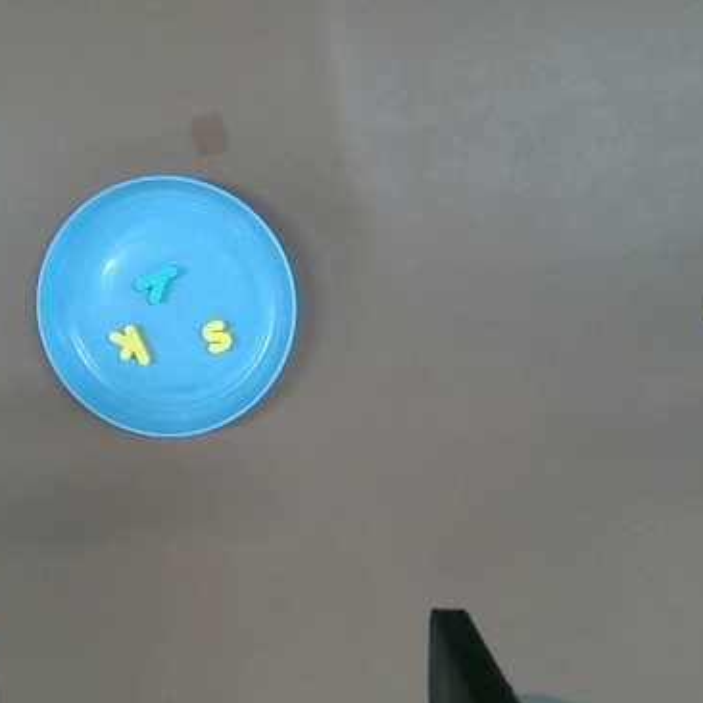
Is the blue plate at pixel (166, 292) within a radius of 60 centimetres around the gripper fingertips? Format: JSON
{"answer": true}
